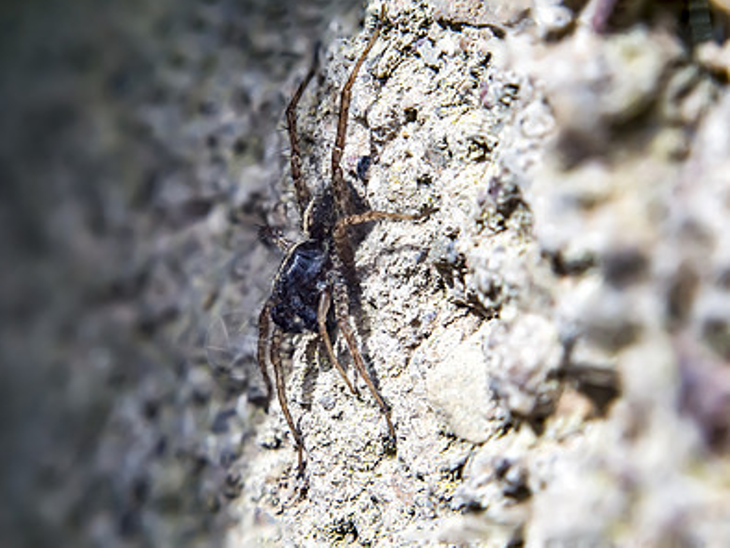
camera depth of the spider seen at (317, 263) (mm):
37
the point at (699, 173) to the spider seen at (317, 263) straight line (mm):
19
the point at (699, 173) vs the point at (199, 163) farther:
point at (199, 163)
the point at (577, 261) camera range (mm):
22
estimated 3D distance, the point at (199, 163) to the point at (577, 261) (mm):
35
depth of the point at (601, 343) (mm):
22
